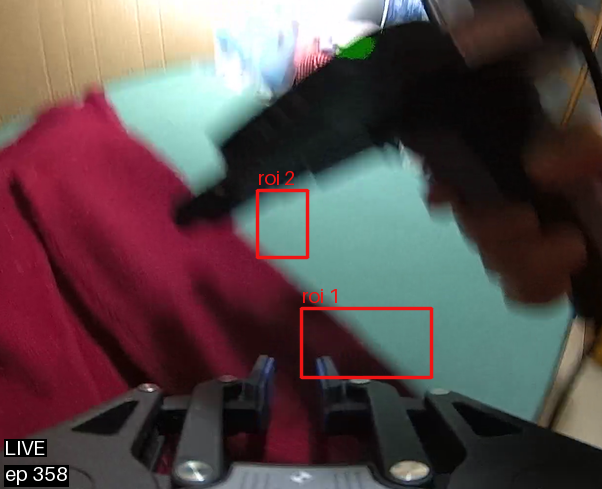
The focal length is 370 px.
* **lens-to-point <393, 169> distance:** 0.356 m
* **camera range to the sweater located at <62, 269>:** 0.191 m
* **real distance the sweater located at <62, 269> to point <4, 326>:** 0.054 m
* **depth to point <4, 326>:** 0.150 m
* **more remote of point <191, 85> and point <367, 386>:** point <191, 85>
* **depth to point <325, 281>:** 0.235 m
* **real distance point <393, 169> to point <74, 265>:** 0.297 m
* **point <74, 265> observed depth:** 0.192 m
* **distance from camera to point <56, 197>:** 0.235 m
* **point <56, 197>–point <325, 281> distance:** 0.214 m
